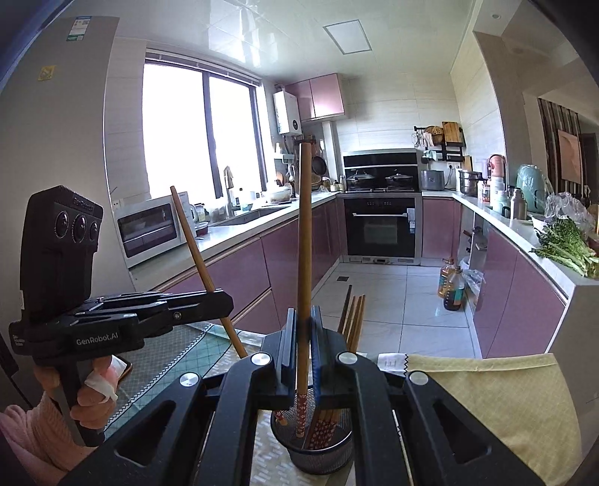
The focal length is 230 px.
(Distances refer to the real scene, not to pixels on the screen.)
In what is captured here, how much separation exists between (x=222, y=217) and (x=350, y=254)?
1.49 meters

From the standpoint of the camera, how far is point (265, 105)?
2.06 meters

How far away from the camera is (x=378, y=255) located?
241.1cm

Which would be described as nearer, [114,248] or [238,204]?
[114,248]

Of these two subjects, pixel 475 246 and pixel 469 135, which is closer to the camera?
pixel 475 246

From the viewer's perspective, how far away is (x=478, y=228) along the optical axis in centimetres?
124.7

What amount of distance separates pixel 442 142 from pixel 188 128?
2.60 metres

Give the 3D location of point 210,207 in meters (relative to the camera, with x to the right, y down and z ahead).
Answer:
(-0.649, -0.370, 1.539)

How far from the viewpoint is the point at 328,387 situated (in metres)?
0.07

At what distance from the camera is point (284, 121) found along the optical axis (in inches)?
87.07

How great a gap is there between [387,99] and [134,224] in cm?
282.7

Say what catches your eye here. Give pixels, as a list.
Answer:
- black mesh holder (312, 454)

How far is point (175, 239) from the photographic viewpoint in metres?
0.94

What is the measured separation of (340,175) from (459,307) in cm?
204.7

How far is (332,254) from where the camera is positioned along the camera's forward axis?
244.0 cm

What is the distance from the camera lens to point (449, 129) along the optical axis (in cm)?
191.8

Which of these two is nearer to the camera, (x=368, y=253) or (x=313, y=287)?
(x=313, y=287)

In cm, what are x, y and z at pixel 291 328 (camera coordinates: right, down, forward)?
(-0.4, 3.1, 9.9)
